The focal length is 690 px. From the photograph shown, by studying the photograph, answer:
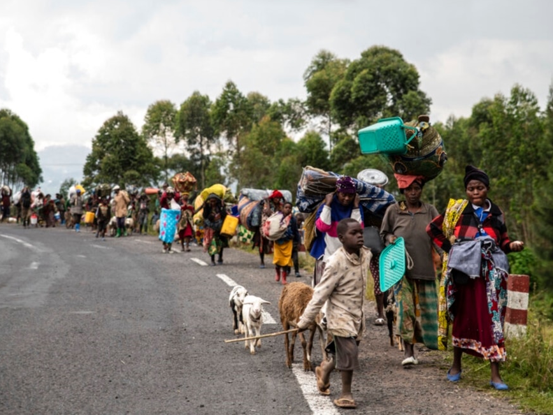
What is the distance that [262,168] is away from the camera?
48.4 m

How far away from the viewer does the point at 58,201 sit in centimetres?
4266

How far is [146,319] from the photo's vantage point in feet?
32.4

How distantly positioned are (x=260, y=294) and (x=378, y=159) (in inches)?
898

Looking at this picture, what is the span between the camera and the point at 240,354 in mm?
7741

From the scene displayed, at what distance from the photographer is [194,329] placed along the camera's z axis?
29.8 feet

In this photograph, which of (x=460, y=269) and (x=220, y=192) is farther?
(x=220, y=192)

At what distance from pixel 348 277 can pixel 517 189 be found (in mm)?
28441

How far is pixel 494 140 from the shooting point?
1316 inches

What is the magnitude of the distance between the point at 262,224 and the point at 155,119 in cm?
5829

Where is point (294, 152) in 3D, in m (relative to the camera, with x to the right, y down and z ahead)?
(1.18, -3.57, 45.24)

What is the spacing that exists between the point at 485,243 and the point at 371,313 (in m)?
4.51

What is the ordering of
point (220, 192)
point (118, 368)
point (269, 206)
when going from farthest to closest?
point (220, 192) > point (269, 206) > point (118, 368)

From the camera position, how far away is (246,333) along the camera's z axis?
26.9 feet

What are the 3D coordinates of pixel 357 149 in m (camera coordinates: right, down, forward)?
(4.79, -3.45, 41.26)

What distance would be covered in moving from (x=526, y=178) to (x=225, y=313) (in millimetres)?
25257

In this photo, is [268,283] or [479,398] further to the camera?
[268,283]

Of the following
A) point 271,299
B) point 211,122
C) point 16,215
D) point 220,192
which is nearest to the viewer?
point 271,299

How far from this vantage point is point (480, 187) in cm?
632

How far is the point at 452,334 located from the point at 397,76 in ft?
114

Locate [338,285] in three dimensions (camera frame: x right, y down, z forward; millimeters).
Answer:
(522, 658, 5831)

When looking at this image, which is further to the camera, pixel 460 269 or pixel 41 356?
pixel 41 356

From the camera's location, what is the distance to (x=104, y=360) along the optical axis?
24.2 ft
